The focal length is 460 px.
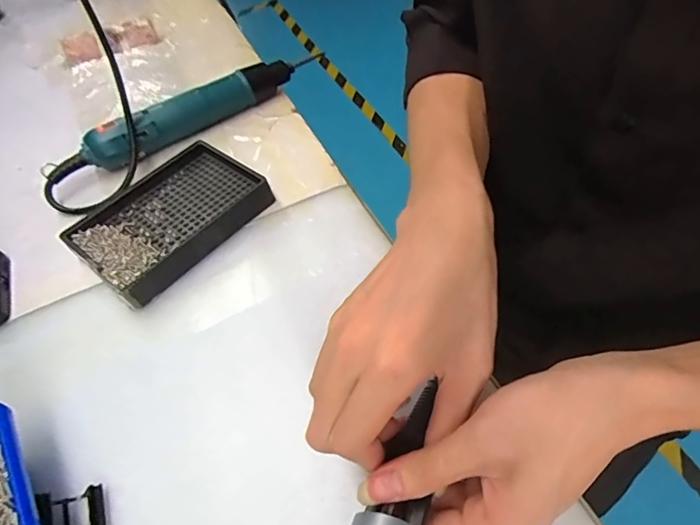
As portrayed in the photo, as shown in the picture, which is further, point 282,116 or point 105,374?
point 282,116

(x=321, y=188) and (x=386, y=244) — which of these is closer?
(x=386, y=244)

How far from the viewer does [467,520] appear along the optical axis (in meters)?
0.20

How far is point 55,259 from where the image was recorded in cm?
40.6

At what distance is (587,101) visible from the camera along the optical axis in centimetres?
23.0

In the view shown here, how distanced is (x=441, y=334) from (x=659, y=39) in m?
0.15

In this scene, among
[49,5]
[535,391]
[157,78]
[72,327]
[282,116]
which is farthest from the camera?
[49,5]

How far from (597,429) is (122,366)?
0.30 meters

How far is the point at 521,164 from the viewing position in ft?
1.05

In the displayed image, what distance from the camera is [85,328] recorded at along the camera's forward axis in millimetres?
359

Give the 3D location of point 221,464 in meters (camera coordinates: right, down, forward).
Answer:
(-0.076, 0.124, 0.282)

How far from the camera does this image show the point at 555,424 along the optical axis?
181 millimetres

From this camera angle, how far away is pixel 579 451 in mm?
179

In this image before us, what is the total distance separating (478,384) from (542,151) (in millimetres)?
166

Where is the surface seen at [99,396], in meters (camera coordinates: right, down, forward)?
(-0.163, 0.091, 0.322)

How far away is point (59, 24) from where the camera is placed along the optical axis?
74.5 centimetres

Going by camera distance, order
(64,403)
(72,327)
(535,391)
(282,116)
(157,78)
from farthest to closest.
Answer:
(157,78)
(282,116)
(72,327)
(64,403)
(535,391)

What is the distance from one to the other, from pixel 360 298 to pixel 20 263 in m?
0.32

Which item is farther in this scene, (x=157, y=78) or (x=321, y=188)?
(x=157, y=78)

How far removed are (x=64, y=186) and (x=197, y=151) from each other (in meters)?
0.12

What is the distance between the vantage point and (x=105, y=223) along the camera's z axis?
403 mm

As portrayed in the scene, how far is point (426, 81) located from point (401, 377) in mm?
242

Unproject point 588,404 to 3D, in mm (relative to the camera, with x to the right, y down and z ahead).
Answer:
(104, 62, 182)
